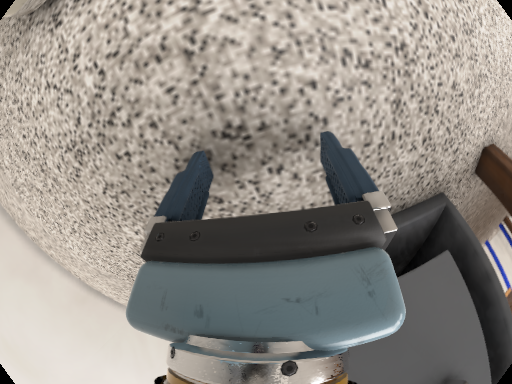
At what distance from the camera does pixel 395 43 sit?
0.312 feet

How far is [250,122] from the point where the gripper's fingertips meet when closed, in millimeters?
30

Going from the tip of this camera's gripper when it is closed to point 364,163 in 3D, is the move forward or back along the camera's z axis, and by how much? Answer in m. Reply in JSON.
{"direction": "forward", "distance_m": 0.033}

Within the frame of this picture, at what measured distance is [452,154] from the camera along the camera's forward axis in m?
0.173

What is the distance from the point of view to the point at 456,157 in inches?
6.92

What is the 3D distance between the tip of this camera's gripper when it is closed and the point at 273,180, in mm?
48

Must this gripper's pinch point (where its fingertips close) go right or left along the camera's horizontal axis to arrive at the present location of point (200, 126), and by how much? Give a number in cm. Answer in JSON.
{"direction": "left", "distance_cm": 5.4}

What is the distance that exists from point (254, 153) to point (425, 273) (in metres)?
0.281

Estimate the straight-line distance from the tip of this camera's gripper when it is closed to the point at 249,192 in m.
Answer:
0.062

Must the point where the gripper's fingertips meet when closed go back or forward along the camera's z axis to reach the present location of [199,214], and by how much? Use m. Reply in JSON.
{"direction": "back", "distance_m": 0.026}

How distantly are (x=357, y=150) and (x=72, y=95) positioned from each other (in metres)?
0.308

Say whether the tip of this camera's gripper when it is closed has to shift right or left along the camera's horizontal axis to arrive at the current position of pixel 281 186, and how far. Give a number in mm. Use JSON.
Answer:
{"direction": "right", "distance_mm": 22}

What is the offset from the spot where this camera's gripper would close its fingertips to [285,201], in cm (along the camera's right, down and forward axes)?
(2.8, 4.2, 6.3)

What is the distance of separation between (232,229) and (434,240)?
42.5 cm

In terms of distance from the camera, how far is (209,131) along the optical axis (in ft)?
0.504

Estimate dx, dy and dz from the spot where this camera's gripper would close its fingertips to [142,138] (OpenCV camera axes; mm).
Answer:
(-115, -21, 0)

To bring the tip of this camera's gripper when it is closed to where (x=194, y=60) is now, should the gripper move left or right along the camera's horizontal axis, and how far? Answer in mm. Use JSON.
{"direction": "left", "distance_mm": 53}

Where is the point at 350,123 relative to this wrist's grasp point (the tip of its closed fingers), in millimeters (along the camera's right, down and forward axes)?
(84, -34, 2)

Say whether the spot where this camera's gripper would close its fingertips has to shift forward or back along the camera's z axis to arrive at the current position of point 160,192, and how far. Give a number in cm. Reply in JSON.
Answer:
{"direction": "forward", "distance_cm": 4.4}

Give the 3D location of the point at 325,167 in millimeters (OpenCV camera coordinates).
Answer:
(53, -19, 134)
